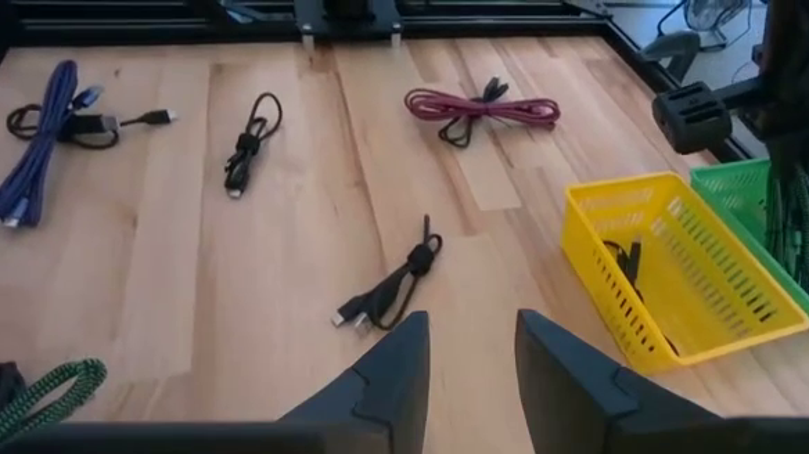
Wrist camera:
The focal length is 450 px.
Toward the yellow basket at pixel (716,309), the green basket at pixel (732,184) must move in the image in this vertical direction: down.
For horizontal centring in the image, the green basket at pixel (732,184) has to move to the left.
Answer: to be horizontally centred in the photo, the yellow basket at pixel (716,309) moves left.
